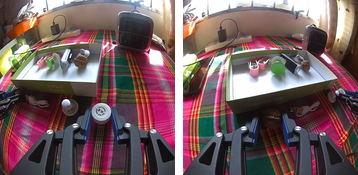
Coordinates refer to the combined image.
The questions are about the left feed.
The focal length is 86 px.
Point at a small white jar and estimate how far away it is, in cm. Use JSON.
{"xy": [101, 114], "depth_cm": 10.8}
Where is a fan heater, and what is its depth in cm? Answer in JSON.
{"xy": [134, 30], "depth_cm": 19.3}
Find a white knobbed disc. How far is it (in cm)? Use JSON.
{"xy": [70, 108], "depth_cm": 11.3}
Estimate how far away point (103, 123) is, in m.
0.11
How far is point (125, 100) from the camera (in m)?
0.14
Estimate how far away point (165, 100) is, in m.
0.13
